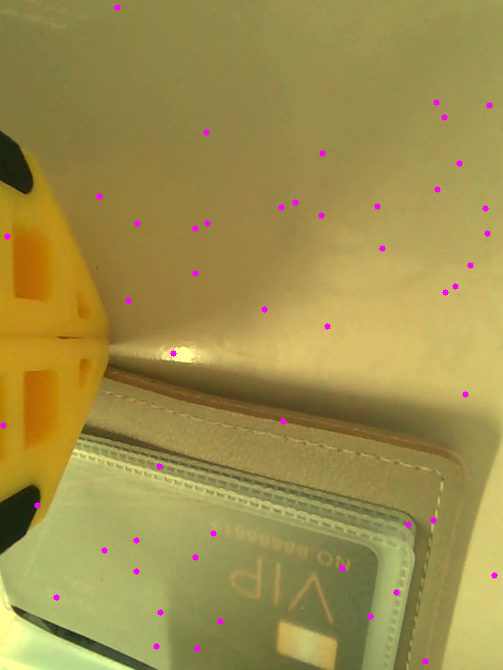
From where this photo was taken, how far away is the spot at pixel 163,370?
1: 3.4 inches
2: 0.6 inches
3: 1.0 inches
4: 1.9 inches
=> 1: 3.4 inches
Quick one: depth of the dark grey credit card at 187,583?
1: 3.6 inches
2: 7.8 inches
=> 1: 3.6 inches
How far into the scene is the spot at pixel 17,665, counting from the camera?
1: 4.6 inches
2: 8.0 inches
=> 1: 4.6 inches
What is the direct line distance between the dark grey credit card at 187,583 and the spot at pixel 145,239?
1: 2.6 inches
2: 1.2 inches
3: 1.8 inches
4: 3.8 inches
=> 1: 2.6 inches
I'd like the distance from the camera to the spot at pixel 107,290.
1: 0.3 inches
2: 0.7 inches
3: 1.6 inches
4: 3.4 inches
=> 4: 3.4 inches
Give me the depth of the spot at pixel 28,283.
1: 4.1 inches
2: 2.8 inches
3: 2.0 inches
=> 2: 2.8 inches
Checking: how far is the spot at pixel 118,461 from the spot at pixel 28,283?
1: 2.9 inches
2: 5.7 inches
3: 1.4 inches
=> 3: 1.4 inches
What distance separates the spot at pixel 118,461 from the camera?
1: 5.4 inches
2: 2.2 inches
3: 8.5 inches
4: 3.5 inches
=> 4: 3.5 inches
